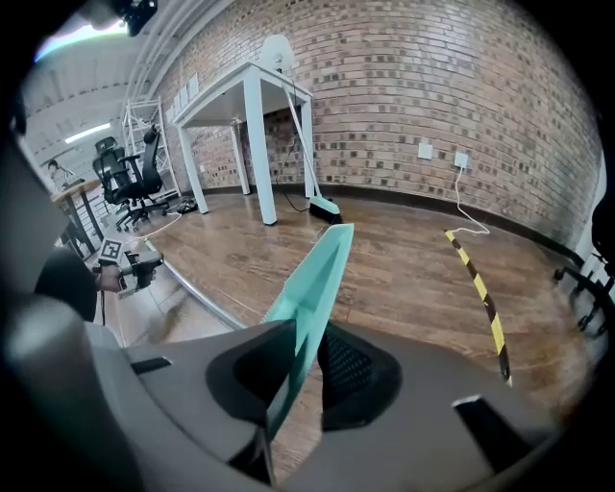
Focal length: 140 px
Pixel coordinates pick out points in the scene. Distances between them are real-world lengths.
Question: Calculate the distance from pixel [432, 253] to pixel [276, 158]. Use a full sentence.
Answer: A string stretched from pixel [432, 253] to pixel [276, 158] would measure 122.4 centimetres.

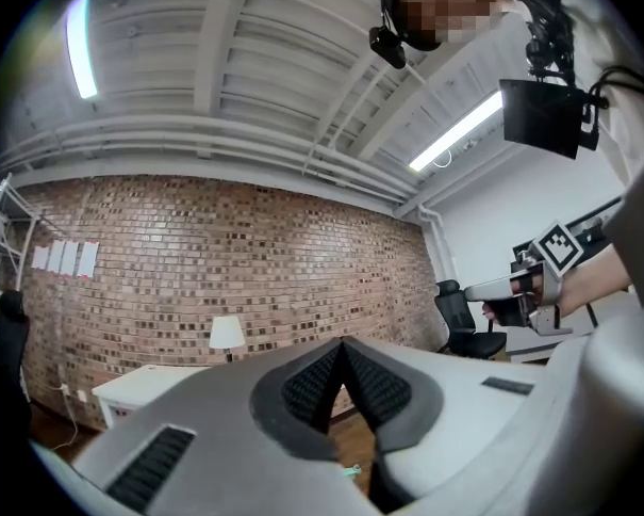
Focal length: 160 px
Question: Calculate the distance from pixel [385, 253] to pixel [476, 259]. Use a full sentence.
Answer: A string stretched from pixel [385, 253] to pixel [476, 259] would measure 154.7 centimetres.

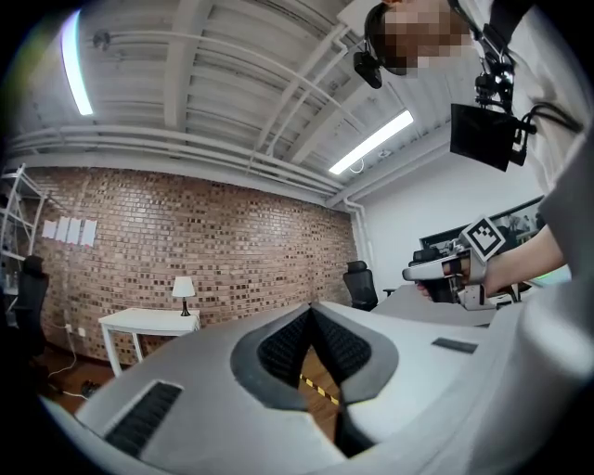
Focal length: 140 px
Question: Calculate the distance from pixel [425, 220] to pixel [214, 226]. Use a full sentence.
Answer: A string stretched from pixel [425, 220] to pixel [214, 226] would measure 321.9 centimetres.

